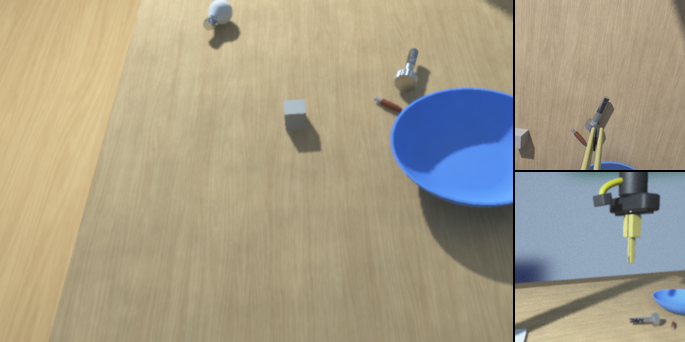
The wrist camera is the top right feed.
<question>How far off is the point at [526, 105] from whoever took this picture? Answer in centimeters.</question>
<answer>Roughly 29.6 centimeters.</answer>
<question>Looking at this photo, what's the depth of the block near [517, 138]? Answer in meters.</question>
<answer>Close to 0.280 meters.</answer>
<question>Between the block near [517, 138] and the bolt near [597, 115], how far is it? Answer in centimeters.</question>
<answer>I get 15.7 centimeters.</answer>
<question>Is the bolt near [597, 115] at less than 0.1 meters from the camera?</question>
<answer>No</answer>
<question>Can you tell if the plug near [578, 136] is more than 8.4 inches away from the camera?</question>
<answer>Yes</answer>
